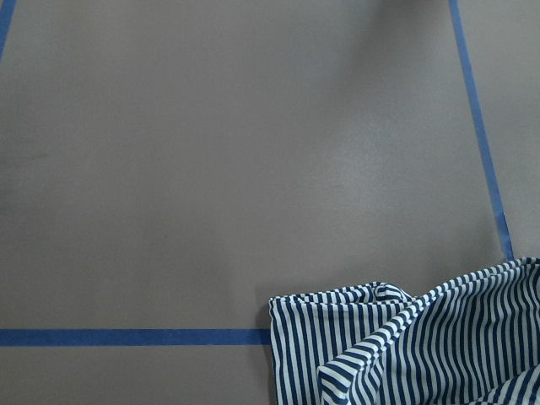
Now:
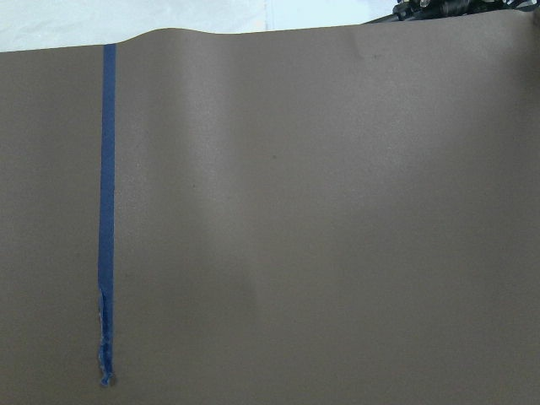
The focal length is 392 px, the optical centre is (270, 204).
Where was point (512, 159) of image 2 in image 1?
[367, 34]
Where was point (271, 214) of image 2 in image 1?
[155, 30]
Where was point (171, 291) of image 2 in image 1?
[53, 66]
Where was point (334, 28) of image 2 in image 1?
out of view
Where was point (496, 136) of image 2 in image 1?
[359, 16]
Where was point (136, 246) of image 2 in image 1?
[30, 29]
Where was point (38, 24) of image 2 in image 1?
out of view
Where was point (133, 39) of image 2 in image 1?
out of view
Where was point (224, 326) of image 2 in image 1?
[94, 99]
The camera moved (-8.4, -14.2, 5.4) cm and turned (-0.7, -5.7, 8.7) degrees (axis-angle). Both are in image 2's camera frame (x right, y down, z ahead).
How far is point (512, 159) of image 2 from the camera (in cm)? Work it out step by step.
In image 1: (367, 34)
Lens distortion: small
With the camera's turn undone = (367, 34) rotated by (0.7, 5.7, -8.7) degrees = (382, 7)
Parallax in y = 7 − 159 = -152 px
Pixels from centre = 7 − 204 = -197 px
Depth = (focal length × move down − pixels from centre × move ahead) / parallax = (392 × (-14.2) − (-197) × 5.4) / (-152) = (-5566.4 − (-1063.8)) / (-152) = -4502.6 / (-152) = 29.6 cm
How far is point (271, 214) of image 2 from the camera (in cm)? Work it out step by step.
In image 1: (155, 30)
Lens distortion: small
With the camera's turn undone = (155, 30) rotated by (0.7, 5.7, -8.7) degrees = (171, 45)
Parallax in y = 45 − 214 = -169 px
Pixels from centre = 45 − 204 = -159 px
Depth = (focal length × move down − pixels from centre × move ahead) / parallax = (392 × (-14.2) − (-159) × 5.4) / (-169) = (-5566.4 − (-858.6)) / (-169) = -4707.8 / (-169) = 27.9 cm
